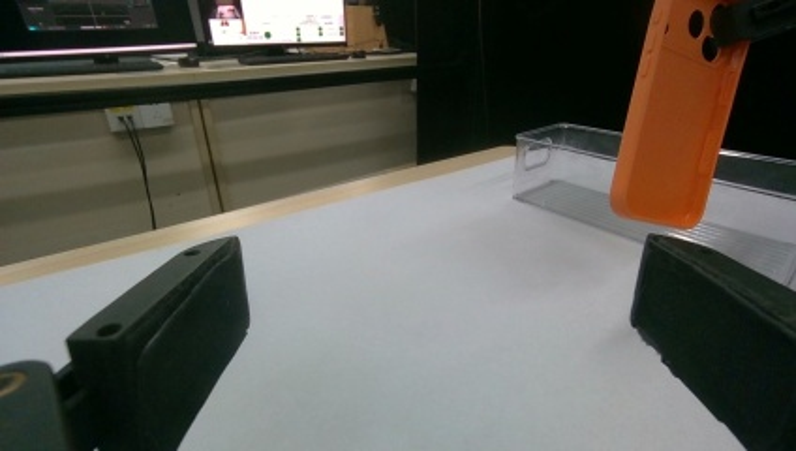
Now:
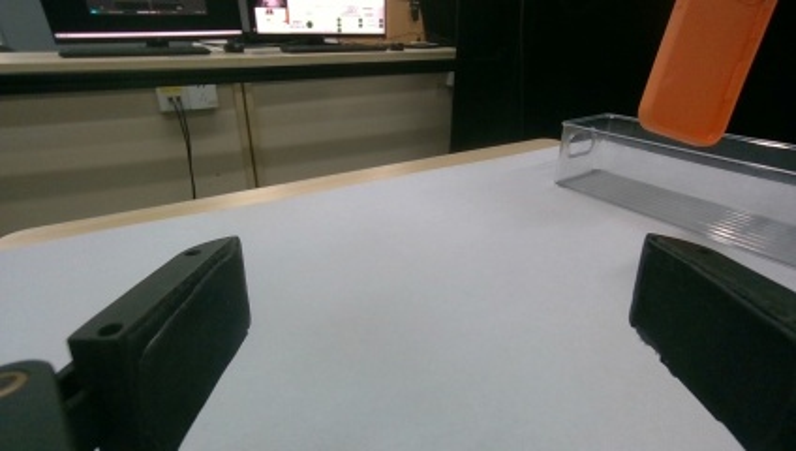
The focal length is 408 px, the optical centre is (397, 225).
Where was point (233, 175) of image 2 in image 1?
[195, 194]
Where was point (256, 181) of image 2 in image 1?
[220, 199]
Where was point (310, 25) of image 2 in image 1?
[268, 35]
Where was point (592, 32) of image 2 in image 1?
[548, 36]
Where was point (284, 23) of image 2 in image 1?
[241, 34]
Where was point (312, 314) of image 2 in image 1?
[248, 369]
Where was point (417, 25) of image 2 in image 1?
[380, 31]
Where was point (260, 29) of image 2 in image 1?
[215, 41]
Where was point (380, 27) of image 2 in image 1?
[340, 35]
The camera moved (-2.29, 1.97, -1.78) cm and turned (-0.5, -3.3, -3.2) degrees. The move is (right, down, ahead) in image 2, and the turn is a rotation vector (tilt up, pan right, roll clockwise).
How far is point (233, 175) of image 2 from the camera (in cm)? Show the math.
In image 1: (195, 194)
Lens distortion: small
Without the rotation = (195, 194) rotated by (0.5, 3.3, 3.2) degrees = (225, 181)
Shift in x = 225 - 233 = -8 px, too small to triangulate
Estimated depth ~ 143.2 cm
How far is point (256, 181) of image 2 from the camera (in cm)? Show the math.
In image 1: (220, 199)
Lens distortion: small
Without the rotation = (220, 199) rotated by (0.5, 3.3, 3.2) degrees = (249, 187)
Shift in x = 249 - 256 = -7 px, too small to triangulate
Estimated depth ~ 151.2 cm
